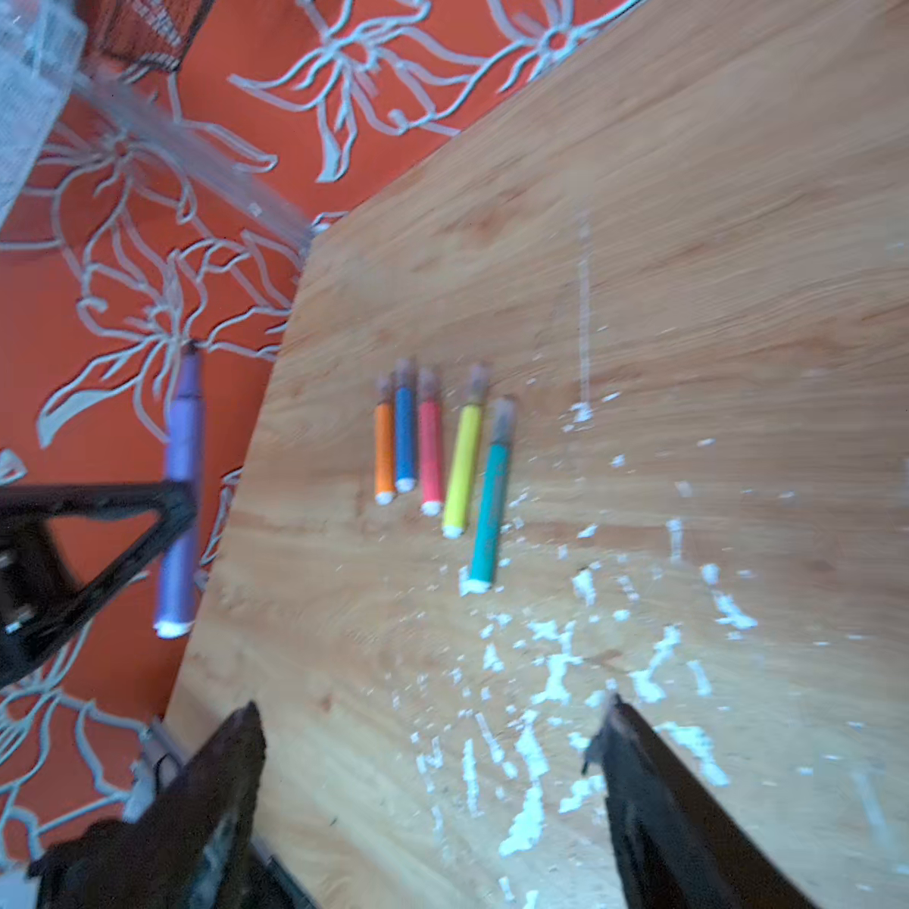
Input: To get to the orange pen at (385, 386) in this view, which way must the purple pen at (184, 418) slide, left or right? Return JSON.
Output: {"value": "right"}
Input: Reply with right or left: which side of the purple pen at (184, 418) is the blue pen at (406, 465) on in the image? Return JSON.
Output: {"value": "right"}
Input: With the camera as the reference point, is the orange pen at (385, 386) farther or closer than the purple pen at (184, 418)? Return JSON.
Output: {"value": "farther"}
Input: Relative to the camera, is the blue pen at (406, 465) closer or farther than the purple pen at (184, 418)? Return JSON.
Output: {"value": "farther"}
